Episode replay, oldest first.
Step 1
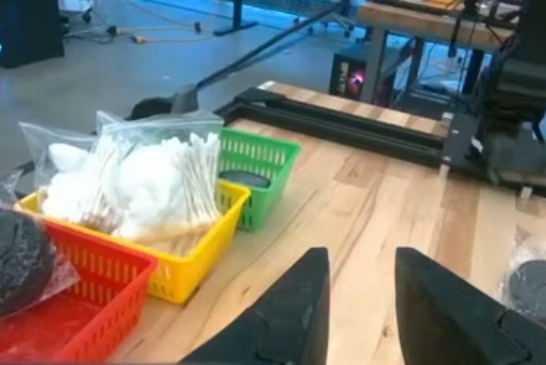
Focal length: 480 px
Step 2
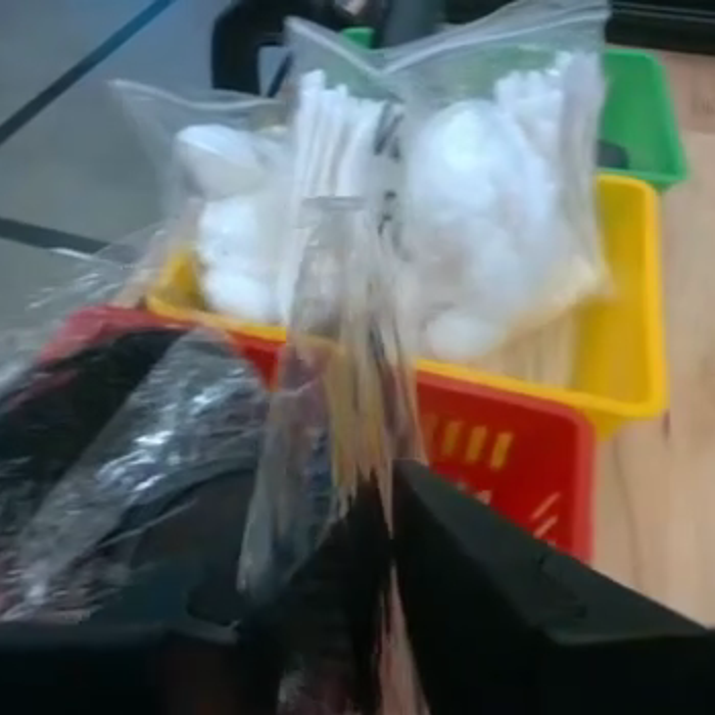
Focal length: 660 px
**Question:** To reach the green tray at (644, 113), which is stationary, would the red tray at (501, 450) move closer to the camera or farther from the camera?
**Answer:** farther

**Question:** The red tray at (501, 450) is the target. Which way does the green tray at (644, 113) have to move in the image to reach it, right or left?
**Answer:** left

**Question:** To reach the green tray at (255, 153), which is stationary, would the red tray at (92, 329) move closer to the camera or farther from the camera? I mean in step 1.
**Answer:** farther

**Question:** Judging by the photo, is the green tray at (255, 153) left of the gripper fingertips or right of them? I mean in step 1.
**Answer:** left

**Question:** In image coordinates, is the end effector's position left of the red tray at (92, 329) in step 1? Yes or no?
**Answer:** no

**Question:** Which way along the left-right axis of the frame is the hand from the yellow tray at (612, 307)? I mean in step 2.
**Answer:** left

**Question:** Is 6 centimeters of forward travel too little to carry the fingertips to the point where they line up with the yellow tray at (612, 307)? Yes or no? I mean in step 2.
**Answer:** yes

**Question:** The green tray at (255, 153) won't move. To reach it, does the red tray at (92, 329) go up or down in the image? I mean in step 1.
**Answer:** up

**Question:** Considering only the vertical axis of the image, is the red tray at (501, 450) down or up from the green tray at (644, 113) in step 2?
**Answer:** down

